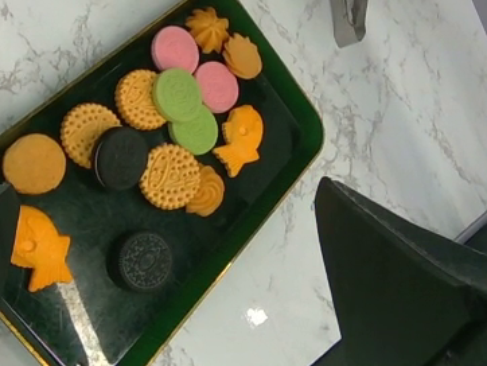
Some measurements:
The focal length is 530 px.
Operator: Cutting away the image from the top down, is the cookies near column 194, row 131 gone before the fish near column 39, row 249?
Robot: Yes
Operator: If sunlight bounced off a mirror at the fish near column 39, row 249 and landed on the cookies near column 194, row 131, which way in the frame would the reflected light travel, left or right?
Robot: Right
Operator: If a robot misplaced the cookies near column 194, row 131 onto the fish near column 39, row 249's location, which direction in the image fixes it, left or right?
Robot: Right
